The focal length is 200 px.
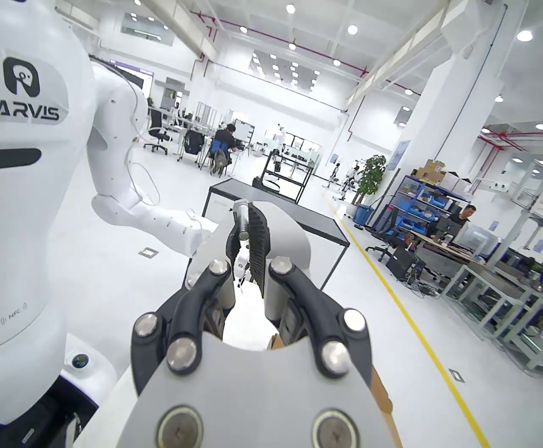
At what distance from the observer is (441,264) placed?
332.5 centimetres

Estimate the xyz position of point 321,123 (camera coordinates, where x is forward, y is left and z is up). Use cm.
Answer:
(672.4, -197.4, 310.9)

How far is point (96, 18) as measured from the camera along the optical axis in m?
5.093

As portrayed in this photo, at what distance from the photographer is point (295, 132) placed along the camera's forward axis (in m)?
6.842

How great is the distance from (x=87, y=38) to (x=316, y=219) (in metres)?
8.041

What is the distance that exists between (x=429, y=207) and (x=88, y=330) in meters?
5.627

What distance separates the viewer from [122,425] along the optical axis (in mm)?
322

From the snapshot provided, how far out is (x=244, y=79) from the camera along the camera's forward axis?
639.3 cm

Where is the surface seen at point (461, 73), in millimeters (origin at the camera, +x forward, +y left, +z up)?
(3536, -3892, 2785)

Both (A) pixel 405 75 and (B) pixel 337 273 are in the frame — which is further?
(A) pixel 405 75

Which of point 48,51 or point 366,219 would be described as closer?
point 48,51

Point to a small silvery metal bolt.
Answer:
(243, 218)

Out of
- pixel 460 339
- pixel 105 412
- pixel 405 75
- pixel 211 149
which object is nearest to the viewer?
pixel 105 412

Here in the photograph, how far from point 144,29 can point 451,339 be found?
30.198 feet

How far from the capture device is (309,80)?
21.809 feet

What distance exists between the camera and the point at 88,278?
1.343m

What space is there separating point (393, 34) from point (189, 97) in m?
5.907

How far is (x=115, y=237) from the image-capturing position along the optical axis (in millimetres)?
1834
